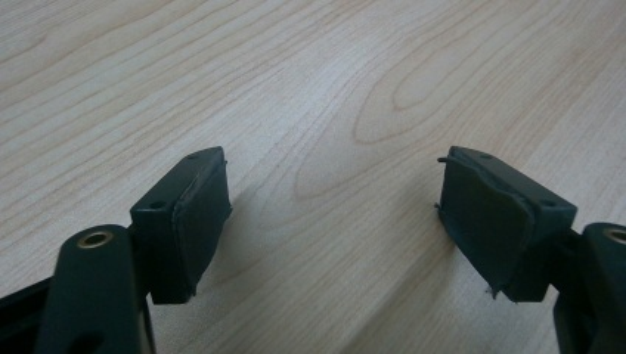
What distance separates the spot at <335, 233> from the camera?

~0.101 metres

Depth to the spot at <8, 174>, please.

~0.111 metres

Determine the distance from the spot at <8, 174> to the spot at <350, 272>.

~0.123 metres

camera to the spot at <477, 328> distance pls

~0.090 metres

how far away is the spot at <477, 328> from the spot at <335, 233>

~0.048 metres

